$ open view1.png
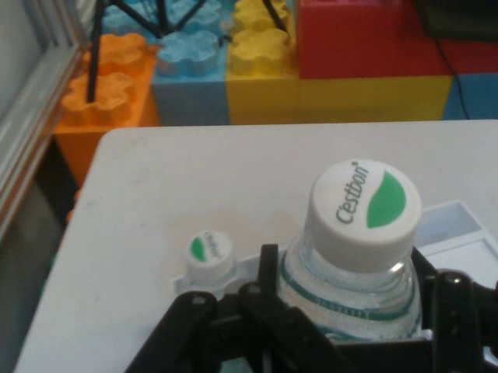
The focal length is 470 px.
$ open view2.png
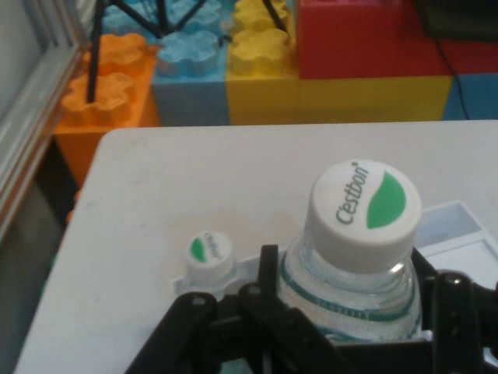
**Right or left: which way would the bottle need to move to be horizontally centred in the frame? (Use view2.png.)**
left

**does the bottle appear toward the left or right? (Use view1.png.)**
right

